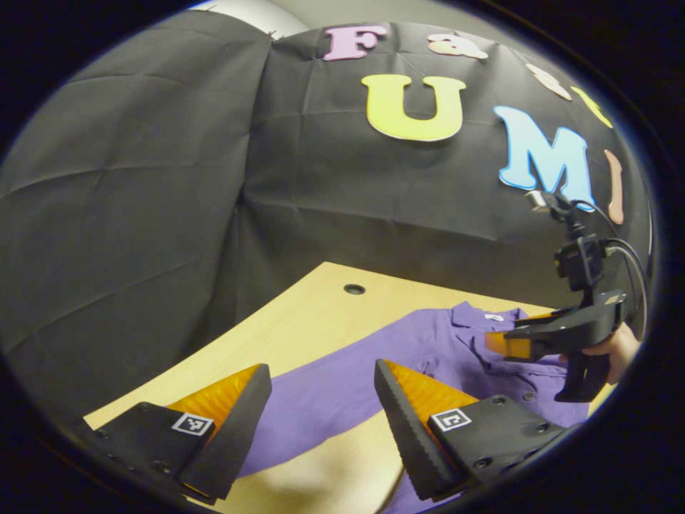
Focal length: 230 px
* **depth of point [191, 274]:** 69.3 cm
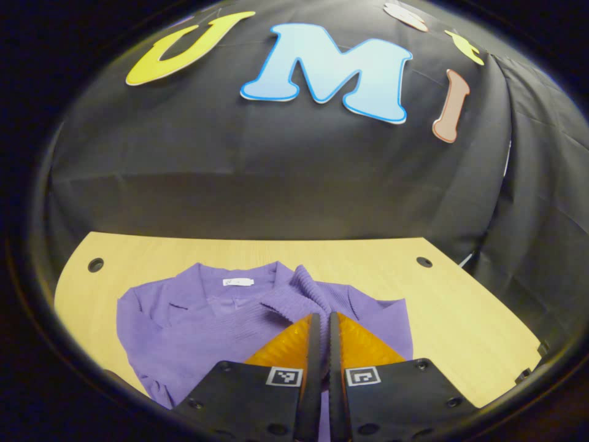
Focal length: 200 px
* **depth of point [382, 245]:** 53.9 cm
